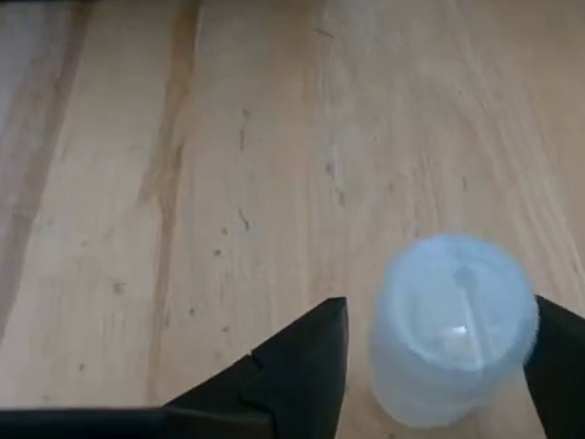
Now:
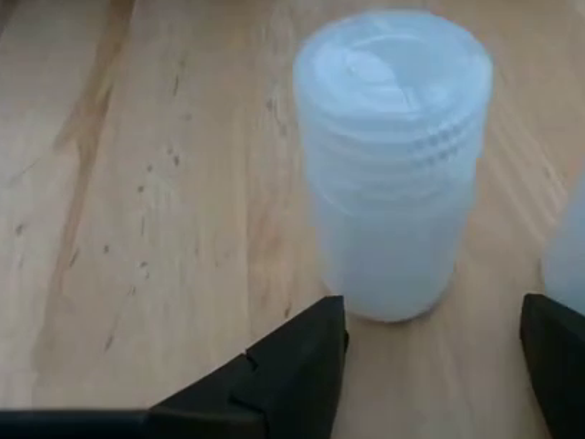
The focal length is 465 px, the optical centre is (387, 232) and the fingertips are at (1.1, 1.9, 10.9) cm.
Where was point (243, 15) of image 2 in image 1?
[301, 57]
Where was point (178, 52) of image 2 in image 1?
[242, 100]
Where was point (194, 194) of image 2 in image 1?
[263, 261]
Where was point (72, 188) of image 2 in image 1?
[158, 248]
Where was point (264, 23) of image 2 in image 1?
[321, 69]
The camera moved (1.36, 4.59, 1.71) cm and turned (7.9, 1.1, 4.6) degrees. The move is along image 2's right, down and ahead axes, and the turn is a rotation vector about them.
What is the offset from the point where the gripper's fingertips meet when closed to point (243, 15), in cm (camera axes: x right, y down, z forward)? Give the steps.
Match in image 1: (301, 57)
Lens distortion: small
Without the rotation = (301, 57) rotated by (-7.9, -1.1, -4.6) degrees = (285, 134)
Disparity in y = 134 - 15 = 119 px
Pixels from centre = 134 - 232 = -98 px
Depth = (focal length · move down - pixels from centre · move ahead) / disparity = (465 · 4.59 - (-98) · 1.71) / 119 = (2134.35 - (-167.58)) / 119 = 2301.93 / 119 = 19.3 cm
Right of the camera ≈ -6.1 cm
Down from the camera ≈ -9.1 cm
Offset = (right, down, depth) - fingertips = (-6.1, -9.1, 19.3) - (1.1, 1.9, 10.9) = (-7.2, -11.0, 8.4) cm
Would the fingertips close on that exact spot? no
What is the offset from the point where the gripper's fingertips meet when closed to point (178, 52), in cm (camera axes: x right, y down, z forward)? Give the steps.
Match in image 1: (242, 100)
Lens distortion: small
Without the rotation = (242, 100) rotated by (-7.9, -1.1, -4.6) degrees = (229, 178)
Disparity in y = 178 - 52 = 126 px
Pixels from centre = 178 - 232 = -54 px
Depth = (focal length · move down - pixels from centre · move ahead) / disparity = (465 · 4.59 - (-54) · 1.71) / 126 = (2134.35 - (-92.34)) / 126 = 2226.69 / 126 = 17.7 cm
Right of the camera = (x - centre x) · depth / focal length = (178 - 387) · 17.7 / 465 = -8.0 cm
Down from the camera = (y - centre y) · depth / focal length = (52 - 232) · 17.7 / 465 = -6.9 cm
Offset = (right, down, depth) - fingertips = (-8.0, -6.9, 17.7) - (1.1, 1.9, 10.9) = (-9.1, -8.8, 6.8) cm
Would the fingertips close on that exact spot? no
